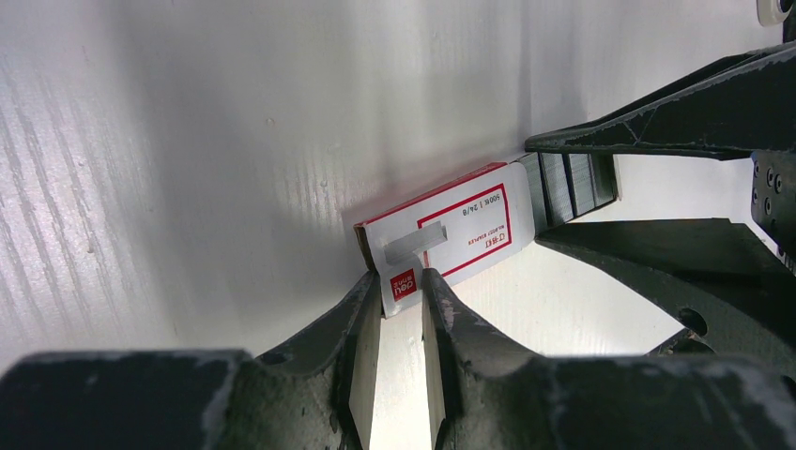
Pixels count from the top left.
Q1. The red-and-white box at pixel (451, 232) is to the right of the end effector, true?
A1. yes

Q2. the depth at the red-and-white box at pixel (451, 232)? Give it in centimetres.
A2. 14.9

